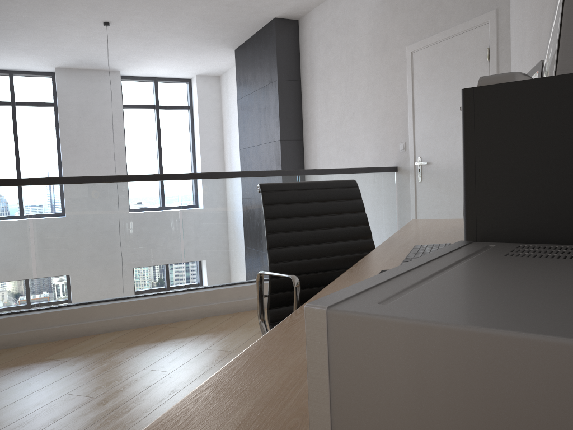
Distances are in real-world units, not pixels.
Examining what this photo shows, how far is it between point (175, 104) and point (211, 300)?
626cm

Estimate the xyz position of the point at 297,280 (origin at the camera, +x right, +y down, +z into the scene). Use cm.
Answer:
(4, 21, 161)

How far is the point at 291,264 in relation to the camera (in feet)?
6.33

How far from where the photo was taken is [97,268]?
139 inches

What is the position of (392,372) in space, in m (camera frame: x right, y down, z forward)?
(0.05, 0.07, 0.23)

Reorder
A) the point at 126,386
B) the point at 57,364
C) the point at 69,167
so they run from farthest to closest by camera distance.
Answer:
the point at 69,167 → the point at 57,364 → the point at 126,386

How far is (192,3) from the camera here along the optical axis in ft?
17.8

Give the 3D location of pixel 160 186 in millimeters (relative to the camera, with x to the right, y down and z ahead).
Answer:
(-935, -210, 3694)

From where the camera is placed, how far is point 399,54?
4.43 m

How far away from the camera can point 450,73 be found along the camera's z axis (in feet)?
12.7

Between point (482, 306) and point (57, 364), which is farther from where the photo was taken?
point (57, 364)

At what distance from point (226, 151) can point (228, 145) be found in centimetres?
18

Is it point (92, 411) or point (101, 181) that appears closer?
point (92, 411)

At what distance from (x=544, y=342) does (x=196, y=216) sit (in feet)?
12.2

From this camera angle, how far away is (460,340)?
8.5 inches

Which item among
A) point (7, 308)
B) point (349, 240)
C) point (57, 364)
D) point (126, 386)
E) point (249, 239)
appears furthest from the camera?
point (249, 239)

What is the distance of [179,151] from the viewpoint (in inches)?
366

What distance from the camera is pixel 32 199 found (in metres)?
3.34

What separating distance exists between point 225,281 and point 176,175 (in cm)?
92

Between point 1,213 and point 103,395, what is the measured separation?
5.18ft

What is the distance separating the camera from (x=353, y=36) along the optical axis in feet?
16.6

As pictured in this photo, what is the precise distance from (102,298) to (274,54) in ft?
12.5
